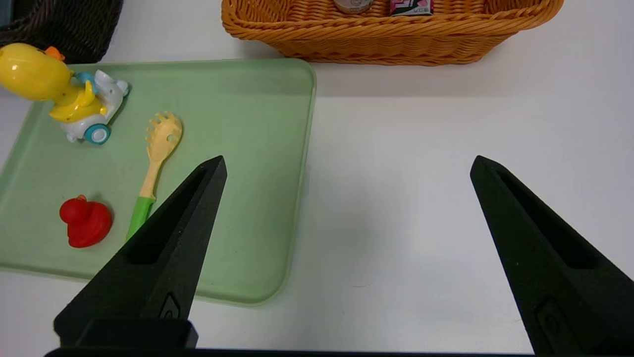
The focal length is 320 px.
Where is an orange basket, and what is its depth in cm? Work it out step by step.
Location: (391, 40)
Endpoints: (227, 33), (517, 33)
Size in the image = 517 − 227 = 290 px
True size ≈ 25.6 cm
Depth = focal length × true size ÷ size in the image = 320 × 25.6 ÷ 290 = 28.2 cm
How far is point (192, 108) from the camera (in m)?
0.39
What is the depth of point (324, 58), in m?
0.37
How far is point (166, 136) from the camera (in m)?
0.36
